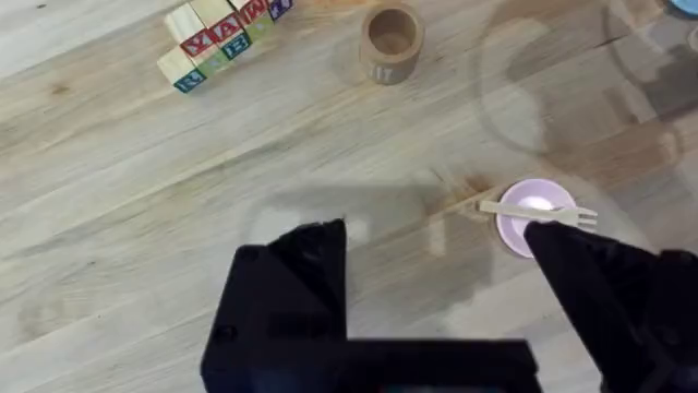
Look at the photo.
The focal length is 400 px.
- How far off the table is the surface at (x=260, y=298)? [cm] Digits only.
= 30.6
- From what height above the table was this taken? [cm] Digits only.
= 41.2
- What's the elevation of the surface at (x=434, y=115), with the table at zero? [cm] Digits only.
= 0.0
